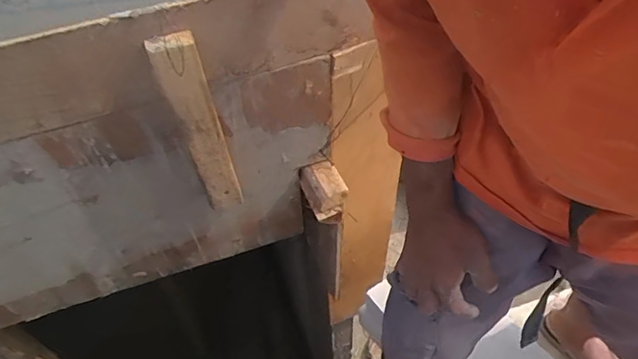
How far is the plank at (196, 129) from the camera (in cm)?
70.2
